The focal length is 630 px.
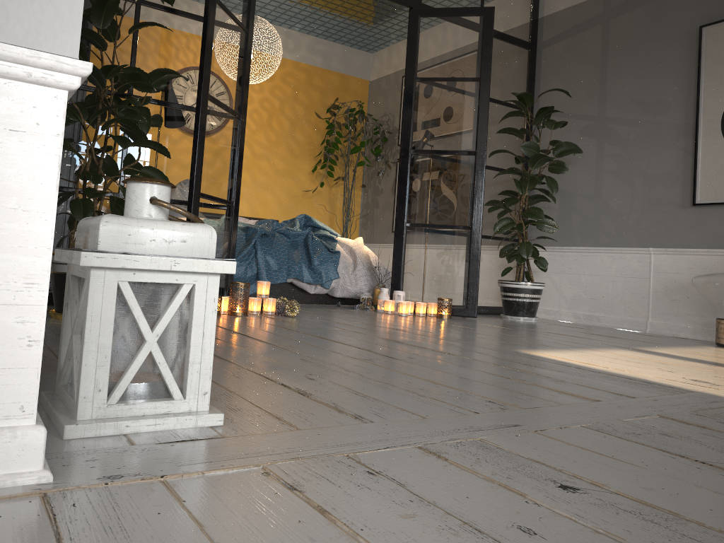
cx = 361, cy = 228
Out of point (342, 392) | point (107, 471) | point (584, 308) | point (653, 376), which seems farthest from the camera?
point (584, 308)

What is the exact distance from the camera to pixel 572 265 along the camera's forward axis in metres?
5.01

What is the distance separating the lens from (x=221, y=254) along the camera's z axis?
3.79 m

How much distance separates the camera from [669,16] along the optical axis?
4.50m

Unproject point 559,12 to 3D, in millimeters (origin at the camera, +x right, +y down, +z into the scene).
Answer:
(1692, -1852, 5355)

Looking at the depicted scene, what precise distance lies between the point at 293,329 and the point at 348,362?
0.93 metres

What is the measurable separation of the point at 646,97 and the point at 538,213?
1214mm

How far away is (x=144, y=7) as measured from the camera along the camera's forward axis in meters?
3.69

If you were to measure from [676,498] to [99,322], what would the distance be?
100 centimetres

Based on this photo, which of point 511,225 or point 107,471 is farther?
point 511,225

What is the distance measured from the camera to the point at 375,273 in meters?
5.02

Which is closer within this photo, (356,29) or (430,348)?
(430,348)

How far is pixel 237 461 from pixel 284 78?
651 cm

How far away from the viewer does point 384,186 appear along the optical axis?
24.0 ft

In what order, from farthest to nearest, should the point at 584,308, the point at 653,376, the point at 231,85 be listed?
the point at 584,308 → the point at 231,85 → the point at 653,376

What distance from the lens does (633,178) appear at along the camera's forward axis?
462cm

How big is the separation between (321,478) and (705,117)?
4162 millimetres

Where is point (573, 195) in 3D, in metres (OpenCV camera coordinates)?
(1.71, -0.27, 5.06)

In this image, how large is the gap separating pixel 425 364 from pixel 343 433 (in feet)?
3.37

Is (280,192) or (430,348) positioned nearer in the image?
(430,348)

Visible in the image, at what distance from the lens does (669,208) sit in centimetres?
437

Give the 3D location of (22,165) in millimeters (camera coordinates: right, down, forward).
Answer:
(-474, -88, 873)

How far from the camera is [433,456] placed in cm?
112
